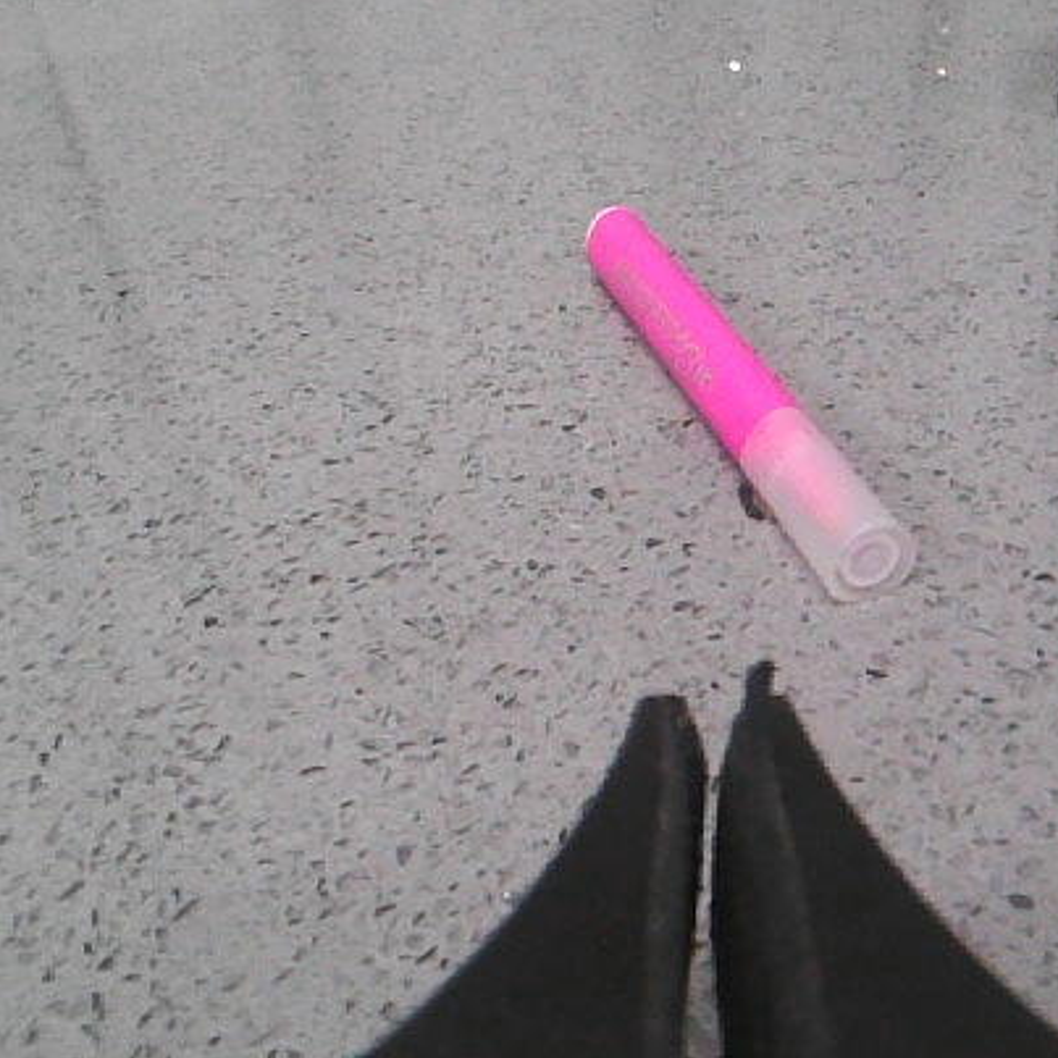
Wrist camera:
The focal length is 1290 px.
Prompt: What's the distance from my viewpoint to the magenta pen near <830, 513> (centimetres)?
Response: 20.6 cm

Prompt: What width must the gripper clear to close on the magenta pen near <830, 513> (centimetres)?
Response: 1.5 cm

